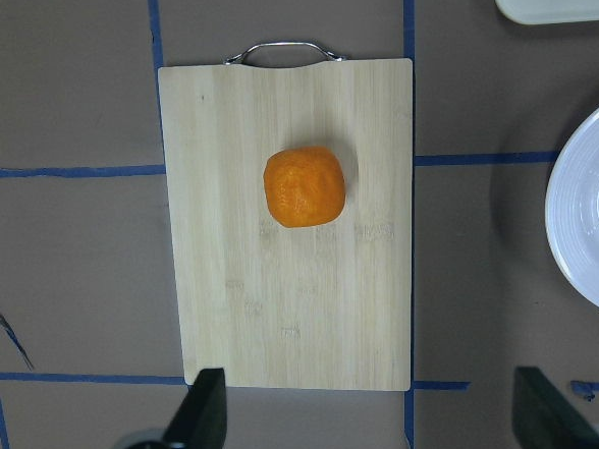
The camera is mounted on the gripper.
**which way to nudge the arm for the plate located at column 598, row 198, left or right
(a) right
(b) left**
a

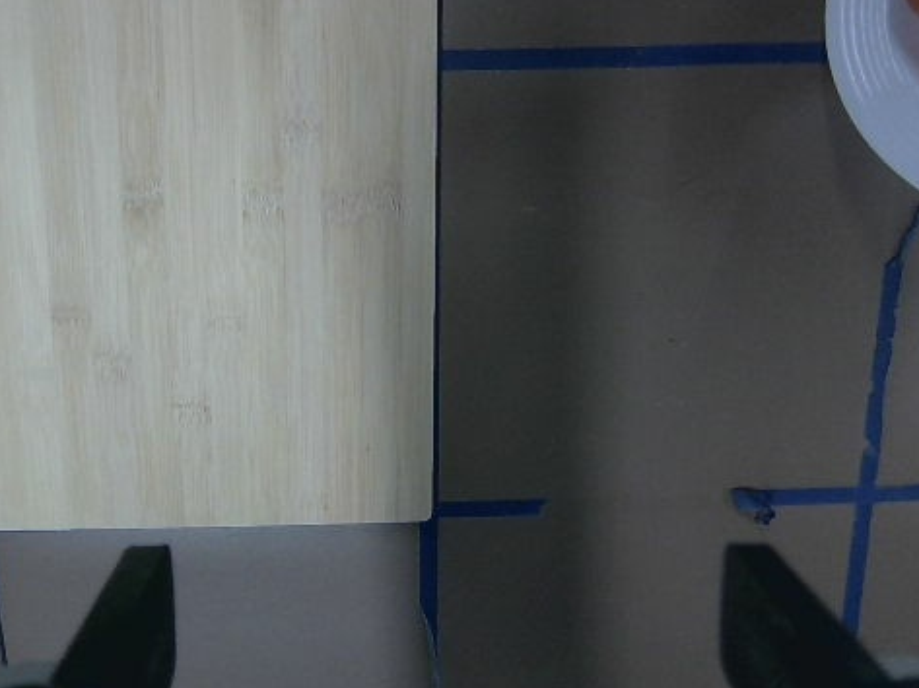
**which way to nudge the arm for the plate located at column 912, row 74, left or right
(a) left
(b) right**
b

